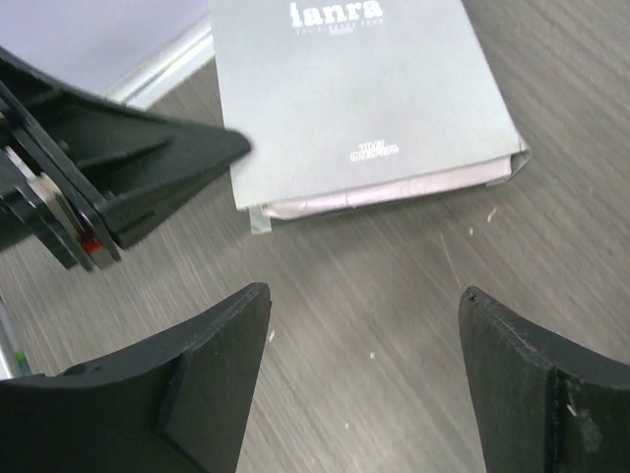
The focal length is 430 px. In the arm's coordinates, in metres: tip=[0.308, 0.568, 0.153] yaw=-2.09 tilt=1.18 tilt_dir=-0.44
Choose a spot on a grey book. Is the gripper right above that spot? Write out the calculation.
Grey book: at (361, 98)
Where the gripper would land: (399, 329)
Offset right in the image ≈ -0.011 m
Offset up in the image ≈ 0.120 m
Image right, in the arm's axes = (cos(yaw), sin(yaw)) = (cos(-2.09), sin(-2.09)) = (-0.496, -0.868)
Image up, in the arm's axes = (-sin(yaw), cos(yaw)) = (0.868, -0.496)
Move = offset right * image right + offset up * image up = -0.011 * (-0.496, -0.868) + 0.120 * (0.868, -0.496) = (0.110, -0.050) m
Target = tip + move = (0.308, 0.568) + (0.110, -0.050) = (0.418, 0.518) m
Distance to move = sqrt(0.110^2 + (-0.050)^2) = 0.121 m
Lined up (within 0.02 m)? 0.121 >= 0.02, so no
